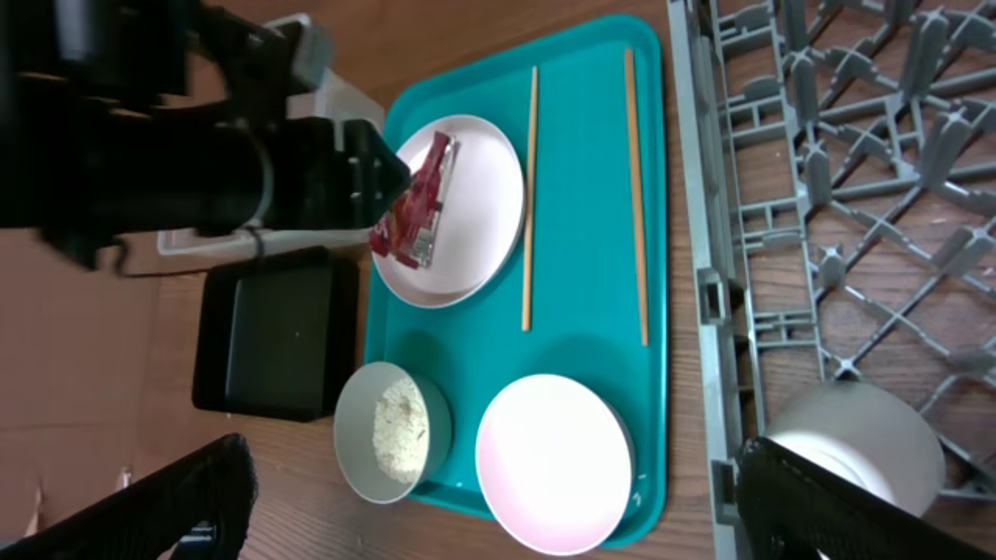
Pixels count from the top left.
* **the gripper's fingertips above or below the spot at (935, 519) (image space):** Above.
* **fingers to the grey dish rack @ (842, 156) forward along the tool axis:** 24cm.
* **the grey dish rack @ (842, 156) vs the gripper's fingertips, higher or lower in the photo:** Higher.
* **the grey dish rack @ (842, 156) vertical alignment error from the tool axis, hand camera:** 1cm up.
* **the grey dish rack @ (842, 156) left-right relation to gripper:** Right.
